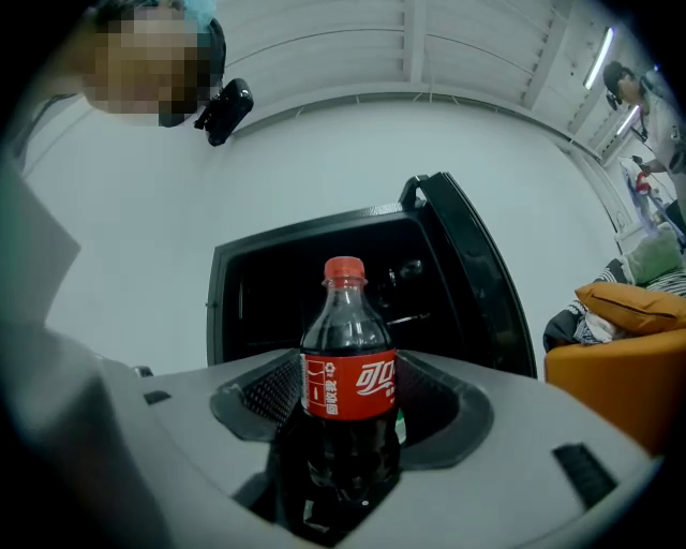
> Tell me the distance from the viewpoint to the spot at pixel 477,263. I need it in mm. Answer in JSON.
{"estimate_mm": 150}
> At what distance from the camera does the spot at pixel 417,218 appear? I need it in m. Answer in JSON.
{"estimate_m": 0.229}
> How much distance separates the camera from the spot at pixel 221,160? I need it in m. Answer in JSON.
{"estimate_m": 1.089}
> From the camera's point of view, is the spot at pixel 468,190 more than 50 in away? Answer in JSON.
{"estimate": false}
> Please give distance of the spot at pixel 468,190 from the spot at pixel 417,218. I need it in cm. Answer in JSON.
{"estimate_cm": 75.0}
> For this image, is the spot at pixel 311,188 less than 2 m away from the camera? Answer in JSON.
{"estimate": true}
